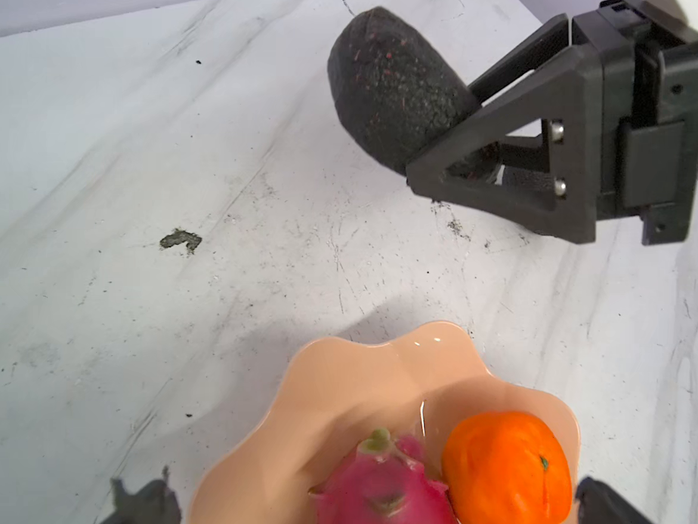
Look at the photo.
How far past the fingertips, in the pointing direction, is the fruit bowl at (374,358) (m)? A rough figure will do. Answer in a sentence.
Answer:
The approach depth from the fingertips to the fruit bowl at (374,358) is about 0.17 m.
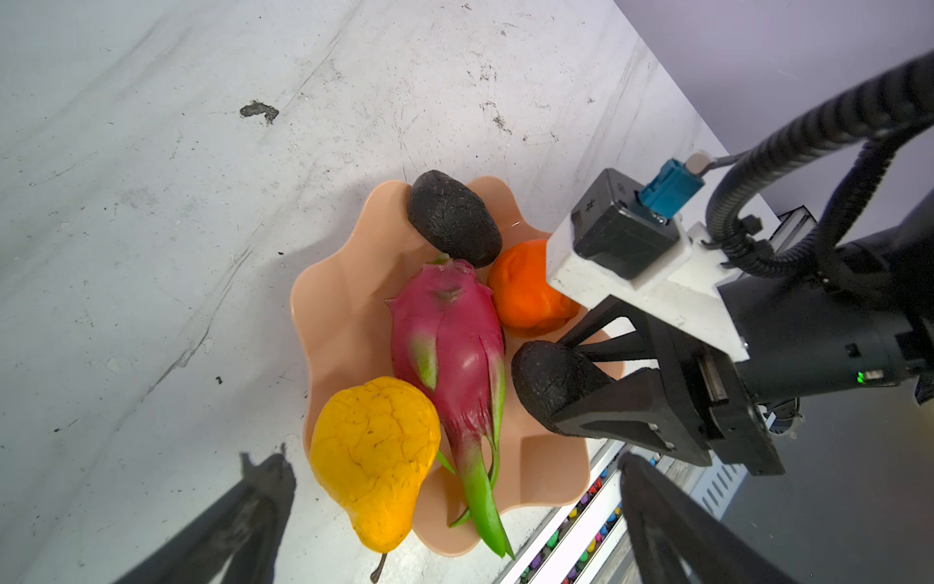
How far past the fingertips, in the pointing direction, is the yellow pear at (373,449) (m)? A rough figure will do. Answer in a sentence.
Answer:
The approach depth from the fingertips to the yellow pear at (373,449) is about 0.05 m.
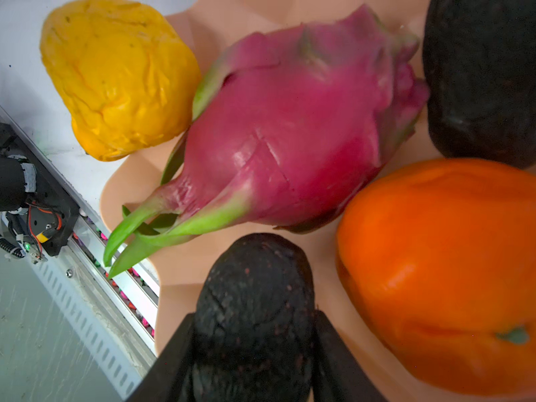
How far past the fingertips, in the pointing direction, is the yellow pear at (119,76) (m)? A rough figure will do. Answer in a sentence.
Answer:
The approach depth from the fingertips to the yellow pear at (119,76) is about 0.04 m.
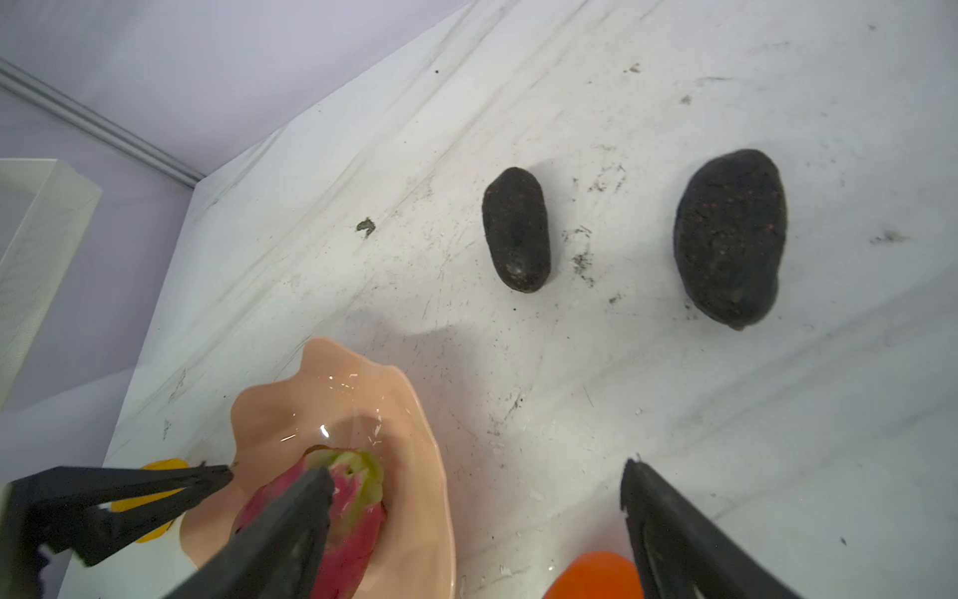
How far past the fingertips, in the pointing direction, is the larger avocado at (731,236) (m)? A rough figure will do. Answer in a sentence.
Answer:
The approach depth from the fingertips to the larger avocado at (731,236) is about 0.10 m.
